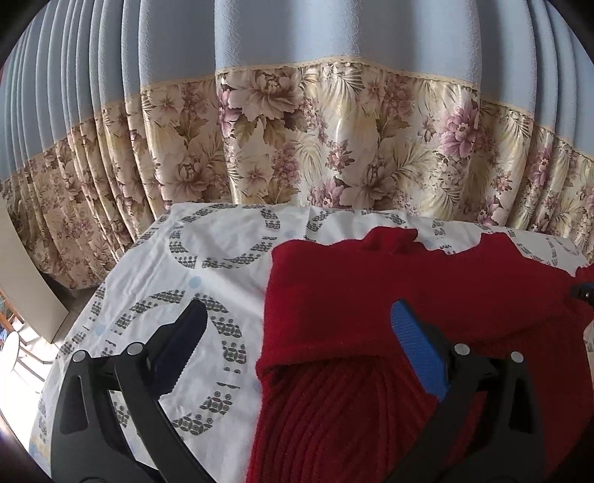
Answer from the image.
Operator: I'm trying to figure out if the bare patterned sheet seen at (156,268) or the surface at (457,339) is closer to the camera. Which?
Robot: The surface at (457,339) is nearer the lens.
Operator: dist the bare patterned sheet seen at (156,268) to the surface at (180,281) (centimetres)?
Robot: Around 5.3 centimetres, point to point.
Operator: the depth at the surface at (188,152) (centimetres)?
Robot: I'd estimate 49.6 centimetres.
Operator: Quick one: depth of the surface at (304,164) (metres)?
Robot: About 0.522 metres.
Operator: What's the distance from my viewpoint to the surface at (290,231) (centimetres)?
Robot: Somewhere near 31.9 centimetres.
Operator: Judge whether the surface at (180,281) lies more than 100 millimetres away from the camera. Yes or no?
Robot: yes
